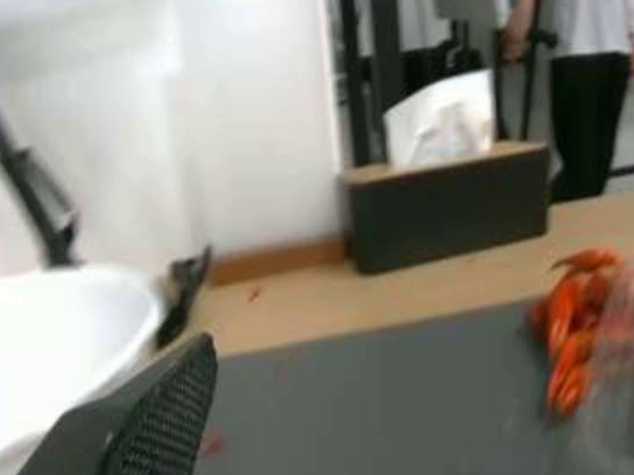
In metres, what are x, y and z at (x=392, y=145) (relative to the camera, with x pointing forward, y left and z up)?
(0.669, -0.092, 0.081)

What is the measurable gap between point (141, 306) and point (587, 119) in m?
2.058

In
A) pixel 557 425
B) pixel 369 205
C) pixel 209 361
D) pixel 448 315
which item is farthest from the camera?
pixel 369 205

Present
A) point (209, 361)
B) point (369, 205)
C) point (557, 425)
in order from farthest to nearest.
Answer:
point (369, 205) → point (557, 425) → point (209, 361)

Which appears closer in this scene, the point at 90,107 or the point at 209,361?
the point at 209,361

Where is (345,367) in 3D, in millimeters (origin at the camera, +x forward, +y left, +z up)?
(447, -23, -78)

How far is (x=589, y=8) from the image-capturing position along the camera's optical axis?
200.1cm

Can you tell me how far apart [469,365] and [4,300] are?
329 mm

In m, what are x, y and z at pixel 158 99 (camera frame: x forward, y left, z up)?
(0.694, 0.180, 0.118)

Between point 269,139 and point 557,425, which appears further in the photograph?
point 269,139

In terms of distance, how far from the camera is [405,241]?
0.612 metres

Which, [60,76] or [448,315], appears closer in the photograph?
[448,315]

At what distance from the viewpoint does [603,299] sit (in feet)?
1.281

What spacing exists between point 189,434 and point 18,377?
1.149 feet

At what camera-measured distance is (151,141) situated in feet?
2.305

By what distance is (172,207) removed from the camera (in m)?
0.719

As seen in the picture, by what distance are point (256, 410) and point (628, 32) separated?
87.48 inches

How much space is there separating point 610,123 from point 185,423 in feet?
7.504

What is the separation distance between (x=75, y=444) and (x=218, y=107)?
0.587m

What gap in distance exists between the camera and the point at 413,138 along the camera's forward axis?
0.656 metres

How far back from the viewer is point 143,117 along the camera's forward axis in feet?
2.286

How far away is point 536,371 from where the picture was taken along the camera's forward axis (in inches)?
15.21

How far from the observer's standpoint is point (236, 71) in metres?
0.648
